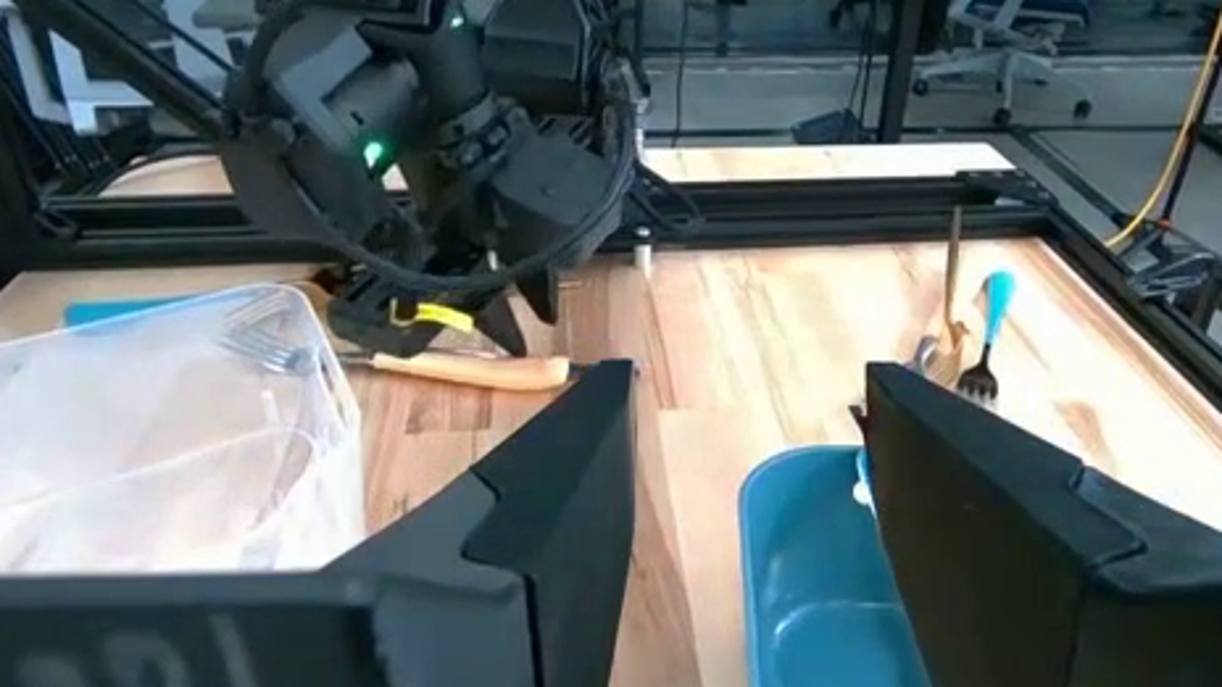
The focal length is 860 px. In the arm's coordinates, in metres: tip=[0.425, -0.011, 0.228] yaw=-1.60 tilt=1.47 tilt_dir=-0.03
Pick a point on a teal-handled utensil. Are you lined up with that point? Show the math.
Teal-handled utensil: pixel (975, 375)
Spot straight below the gripper: below the picture
Error right in the picture ≈ 0.169 m
Error up in the picture ≈ 0.324 m
Picture right, in the arm's axes = (cos(yaw), sin(yaw)) = (cos(-1.60), sin(-1.60)) = (-0.029, -1.000)
Picture up, in the arm's axes = (-sin(yaw), cos(yaw)) = (1.000, -0.029)
Move = error right * picture right + error up * picture up = 0.169 * (-0.029, -1.000) + 0.324 * (1.000, -0.029) = (0.319, -0.178) m
Goal = tip + move = (0.425, -0.011) + (0.319, -0.178) = (0.744, -0.189) m
Distance to move = sqrt(0.319^2 + (-0.178)^2) = 0.365 m
Lined up (within 0.02 m)? 0.365 >= 0.02, so no
